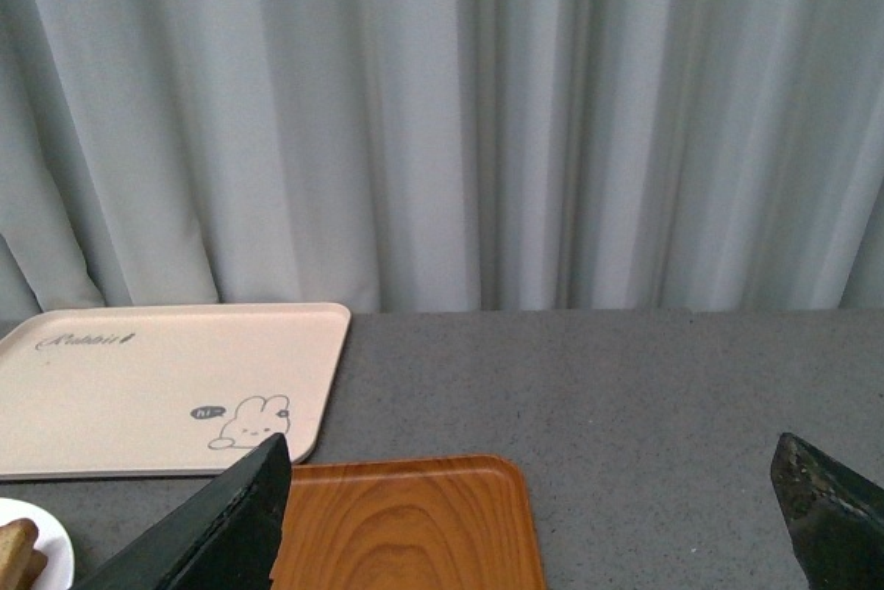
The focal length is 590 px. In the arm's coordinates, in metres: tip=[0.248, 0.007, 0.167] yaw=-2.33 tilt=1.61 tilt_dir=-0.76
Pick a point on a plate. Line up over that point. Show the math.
Plate: pixel (53, 543)
Where the gripper would land: below the image
Gap right in the image ~ -0.302 m
Gap up in the image ~ 0.201 m
Image right, in the arm's axes = (cos(yaw), sin(yaw)) = (cos(-2.33), sin(-2.33)) = (-0.688, -0.725)
Image up, in the arm's axes = (-sin(yaw), cos(yaw)) = (0.725, -0.688)
Move = gap right * image right + gap up * image up = -0.302 * (-0.688, -0.725) + 0.201 * (0.725, -0.688) = (0.354, 0.081) m
Target = tip + move = (0.248, 0.007) + (0.354, 0.081) = (0.602, 0.088) m
Distance to move = sqrt(0.354**2 + 0.081**2) = 0.363 m
Already lined up (within 0.02 m)? 0.363 >= 0.02, so no
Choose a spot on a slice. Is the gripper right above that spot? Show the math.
Slice: pixel (18, 536)
Where the gripper would land: below the image
Gap right in the image ~ -0.304 m
Gap up in the image ~ 0.183 m
Image right, in the arm's axes = (cos(yaw), sin(yaw)) = (cos(-2.33), sin(-2.33)) = (-0.688, -0.725)
Image up, in the arm's axes = (-sin(yaw), cos(yaw)) = (0.725, -0.688)
Move = gap right * image right + gap up * image up = -0.304 * (-0.688, -0.725) + 0.183 * (0.725, -0.688) = (0.342, 0.094) m
Target = tip + move = (0.248, 0.007) + (0.342, 0.094) = (0.590, 0.101) m
Distance to move = sqrt(0.342**2 + 0.094**2) = 0.355 m
Lined up (within 0.02 m)? 0.355 >= 0.02, so no
